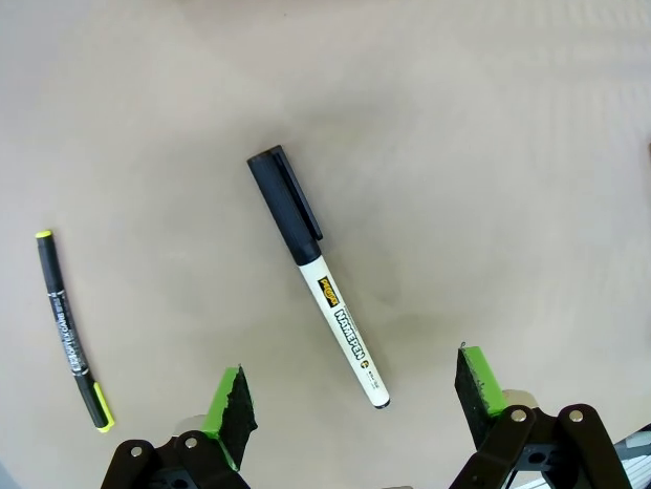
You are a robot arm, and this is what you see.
* **camera-to-white marker at (323, 282) distance (cm):** 17.0
* **the spot at pixel (588, 80) camera depth (cm):** 14.8
* **sensor-to-spot at pixel (29, 198) distance (cm):** 17.0
* **direct distance the white marker at (323, 282)–the spot at pixel (620, 205) (cm):** 16.8
* **the counter at (494, 151) distance to camera (cm):** 16.1
* **direct distance the spot at pixel (588, 80)–the counter at (494, 151) (cm):** 7.1
* **viewer distance to the spot at pixel (399, 28) (cm):** 14.8
